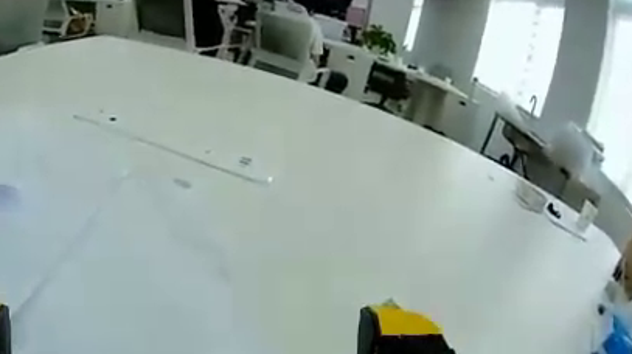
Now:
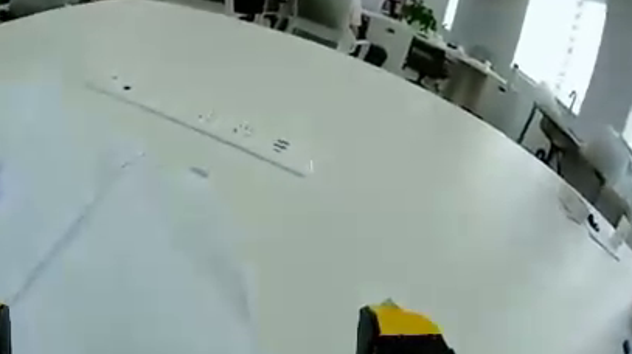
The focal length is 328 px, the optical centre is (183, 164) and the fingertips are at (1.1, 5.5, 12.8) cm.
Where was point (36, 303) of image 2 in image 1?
[47, 304]
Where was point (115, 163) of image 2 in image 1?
[111, 180]
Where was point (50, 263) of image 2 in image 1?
[60, 268]
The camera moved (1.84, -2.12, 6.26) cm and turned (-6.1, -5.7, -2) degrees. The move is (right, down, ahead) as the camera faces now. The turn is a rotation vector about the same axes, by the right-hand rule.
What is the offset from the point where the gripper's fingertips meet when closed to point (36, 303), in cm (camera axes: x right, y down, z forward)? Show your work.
Same point in image 1: (47, 304)
Lens distortion: too large to triangulate
Estimated depth ≈ 16.5 cm
Right of the camera ≈ -8.6 cm
Down from the camera ≈ 8.1 cm
From the fingertips = (right, down, depth) − fingertips = (-8.6, 8.1, 16.5) − (1.1, 5.5, 12.8) = (-9.7, 2.6, 3.7) cm
Between the fingers? no
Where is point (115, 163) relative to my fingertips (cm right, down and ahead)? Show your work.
Same point in image 1: (111, 180)
Lens distortion: small
Corrected for the turn = (111, 180) rotated by (6.1, 5.7, 2) degrees = (145, 143)
Parallax in x = 145 − 115 = 30 px
Pixels from centre = 145 − 183 = -38 px
Depth = (focal length × move right − pixels from centre × move ahead) ÷ parallax = (328 × 1.84 − (-38) × 6.26) ÷ 30 = (603.52 − (-237.88)) ÷ 30 = 841.4 ÷ 30 = 28.0 cm
Right of the camera = (x − centre x) × depth ÷ focal length = (115 − 183) × 28.0 ÷ 328 = -5.8 cm
Down from the camera = (y − centre y) × depth ÷ focal length = (163 − 164) × 28.0 ÷ 328 = -0.1 cm
From the fingertips = (right, down, depth) − fingertips = (-5.8, -0.1, 28.0) − (1.1, 5.5, 12.8) = (-6.9, -5.6, 15.2) cm
Between the fingers? no
